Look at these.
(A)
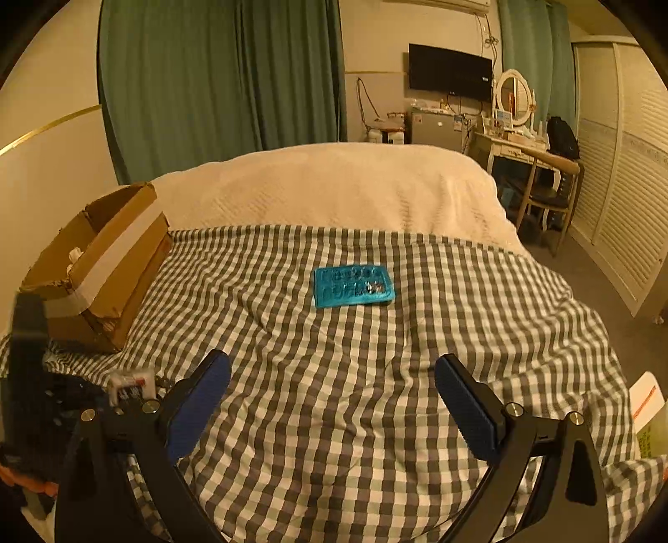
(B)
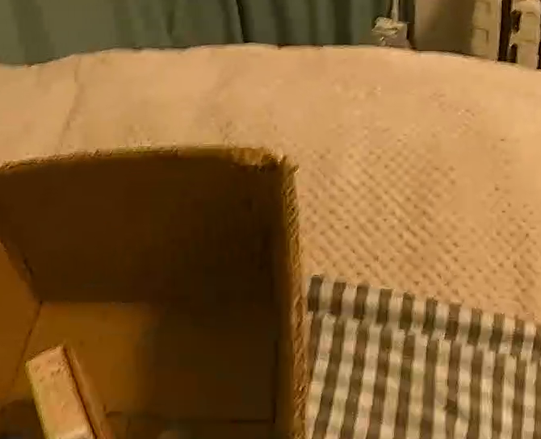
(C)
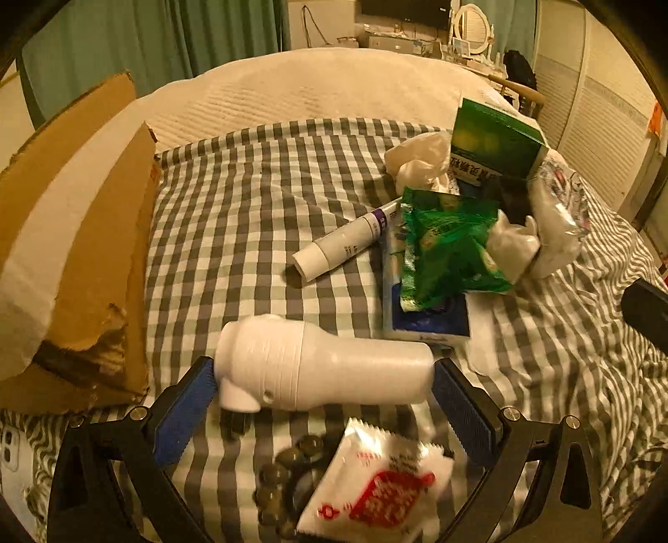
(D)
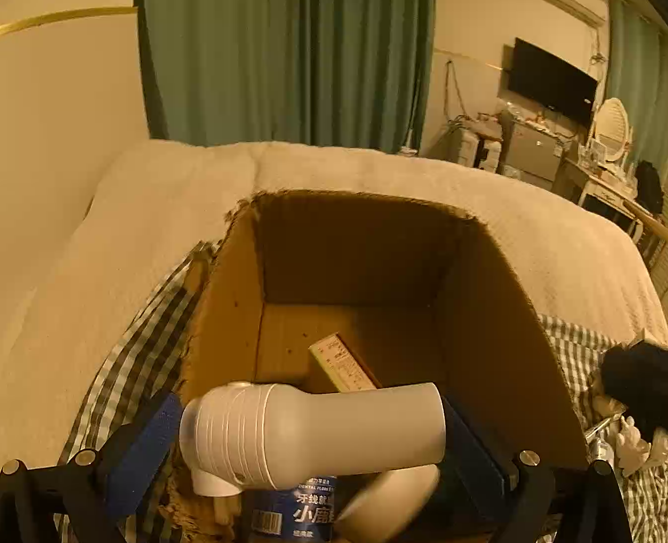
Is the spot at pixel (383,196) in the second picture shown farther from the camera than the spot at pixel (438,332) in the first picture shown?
yep
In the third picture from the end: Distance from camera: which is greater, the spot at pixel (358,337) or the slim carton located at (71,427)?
spot at pixel (358,337)
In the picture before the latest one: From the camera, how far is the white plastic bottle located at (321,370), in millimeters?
97
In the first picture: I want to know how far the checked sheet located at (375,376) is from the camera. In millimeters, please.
226
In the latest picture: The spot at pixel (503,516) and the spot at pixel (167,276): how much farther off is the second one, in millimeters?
283
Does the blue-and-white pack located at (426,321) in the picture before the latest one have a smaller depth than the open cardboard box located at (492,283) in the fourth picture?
yep
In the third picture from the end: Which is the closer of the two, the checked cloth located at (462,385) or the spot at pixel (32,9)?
checked cloth located at (462,385)
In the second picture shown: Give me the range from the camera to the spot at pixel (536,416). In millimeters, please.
304
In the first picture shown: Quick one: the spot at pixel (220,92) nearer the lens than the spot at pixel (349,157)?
nope
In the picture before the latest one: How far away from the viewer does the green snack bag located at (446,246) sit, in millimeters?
122
